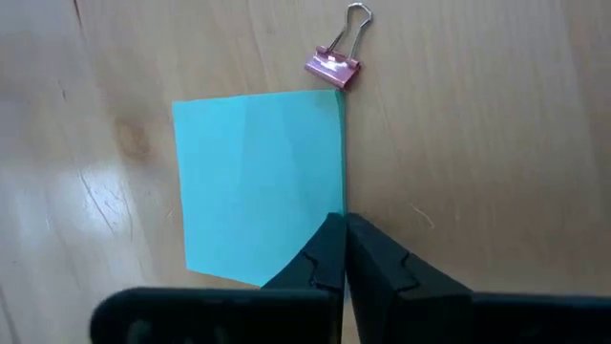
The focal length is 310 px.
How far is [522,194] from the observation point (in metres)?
0.083

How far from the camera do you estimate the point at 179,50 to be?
0.425 feet

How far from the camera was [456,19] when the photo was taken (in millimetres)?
84

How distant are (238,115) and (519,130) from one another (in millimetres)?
92

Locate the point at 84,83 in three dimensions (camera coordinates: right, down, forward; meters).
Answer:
(-0.120, -0.049, 0.163)

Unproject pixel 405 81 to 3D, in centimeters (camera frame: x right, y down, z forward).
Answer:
(2.9, -2.8, 9.2)

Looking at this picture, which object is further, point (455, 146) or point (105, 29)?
point (105, 29)

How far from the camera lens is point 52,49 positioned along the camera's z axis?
0.171 m

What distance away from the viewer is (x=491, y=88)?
0.082m

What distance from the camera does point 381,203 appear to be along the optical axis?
0.329 ft

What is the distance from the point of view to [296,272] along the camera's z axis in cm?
6.4

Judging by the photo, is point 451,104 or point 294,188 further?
point 294,188

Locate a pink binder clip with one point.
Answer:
(334, 65)

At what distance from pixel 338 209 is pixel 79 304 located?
201 millimetres

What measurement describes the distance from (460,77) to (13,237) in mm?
311

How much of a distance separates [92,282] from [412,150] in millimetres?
206

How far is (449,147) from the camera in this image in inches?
3.51

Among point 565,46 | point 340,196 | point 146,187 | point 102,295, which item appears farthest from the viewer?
point 102,295
